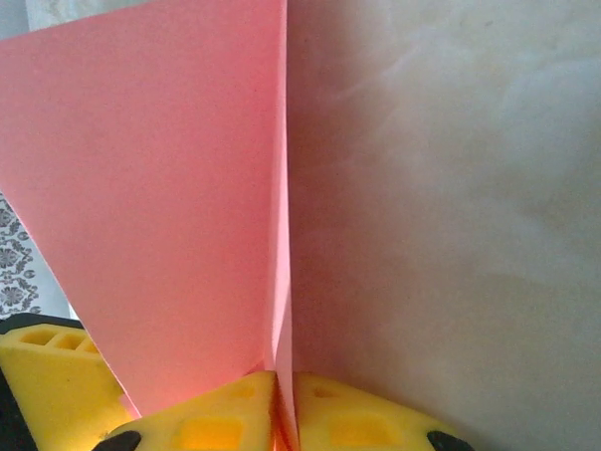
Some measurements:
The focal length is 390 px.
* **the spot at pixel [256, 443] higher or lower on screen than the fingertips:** lower
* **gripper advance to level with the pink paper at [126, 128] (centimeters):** 3
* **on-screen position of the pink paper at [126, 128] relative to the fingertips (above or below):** above
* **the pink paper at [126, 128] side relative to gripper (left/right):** left
